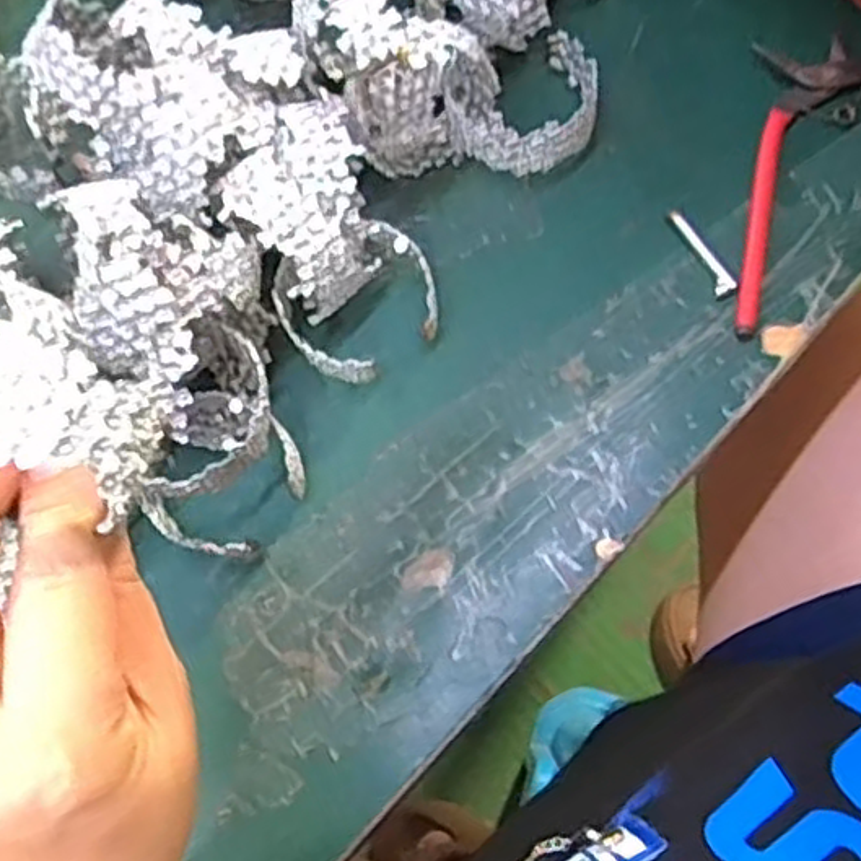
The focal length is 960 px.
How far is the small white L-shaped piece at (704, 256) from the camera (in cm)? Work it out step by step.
Edge pixels: (677, 210), (730, 297)
Physical size ≈ 4.2 cm
Size in pixels = sqrt((730 - 677)^2 + (297 - 210)^2) = 102 px
Depth = focal length * physical size / size in pixels = 960 * 4.2 / 102 = 39.5 cm
